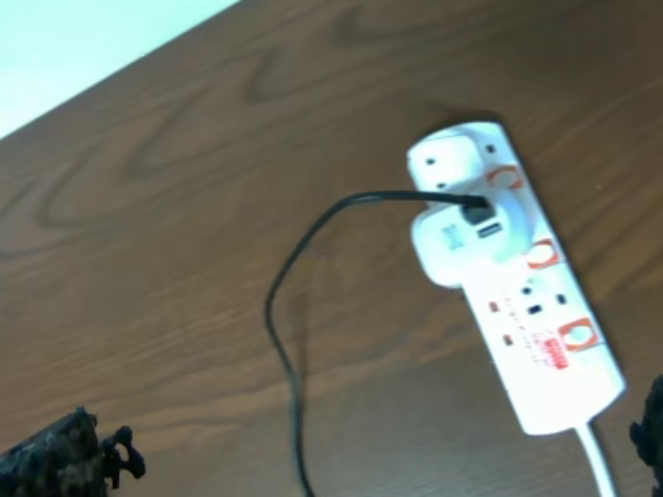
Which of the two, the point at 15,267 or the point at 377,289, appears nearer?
the point at 377,289

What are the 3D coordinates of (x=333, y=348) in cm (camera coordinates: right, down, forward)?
(0.2, 7.5, 40.3)

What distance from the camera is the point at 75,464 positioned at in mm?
89

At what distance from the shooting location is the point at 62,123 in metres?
0.544

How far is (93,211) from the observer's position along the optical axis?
1.672ft

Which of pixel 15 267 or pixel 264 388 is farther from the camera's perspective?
pixel 15 267

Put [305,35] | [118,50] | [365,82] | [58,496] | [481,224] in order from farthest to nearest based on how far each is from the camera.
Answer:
[118,50], [305,35], [365,82], [481,224], [58,496]

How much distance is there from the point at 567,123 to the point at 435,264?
149mm

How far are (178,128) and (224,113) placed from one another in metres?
0.049

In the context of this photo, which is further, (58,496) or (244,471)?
(244,471)

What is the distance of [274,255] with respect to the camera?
43.4 cm

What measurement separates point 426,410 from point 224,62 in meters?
0.344

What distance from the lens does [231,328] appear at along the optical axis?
1.433ft

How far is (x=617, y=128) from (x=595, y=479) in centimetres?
23.2

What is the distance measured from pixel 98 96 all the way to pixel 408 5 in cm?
31.2

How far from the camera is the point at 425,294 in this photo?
15.21 inches

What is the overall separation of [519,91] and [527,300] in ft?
0.517

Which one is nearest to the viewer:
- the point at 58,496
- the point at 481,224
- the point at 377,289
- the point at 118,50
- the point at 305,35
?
the point at 58,496

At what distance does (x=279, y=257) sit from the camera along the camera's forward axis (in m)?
0.433

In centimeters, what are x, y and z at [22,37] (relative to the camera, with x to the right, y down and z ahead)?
(-25.9, -17.8, 45.7)

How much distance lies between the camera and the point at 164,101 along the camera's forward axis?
0.503 m

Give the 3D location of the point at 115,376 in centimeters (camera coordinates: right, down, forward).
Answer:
(-18.5, 11.0, 46.8)

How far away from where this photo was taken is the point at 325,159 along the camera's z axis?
0.434 metres
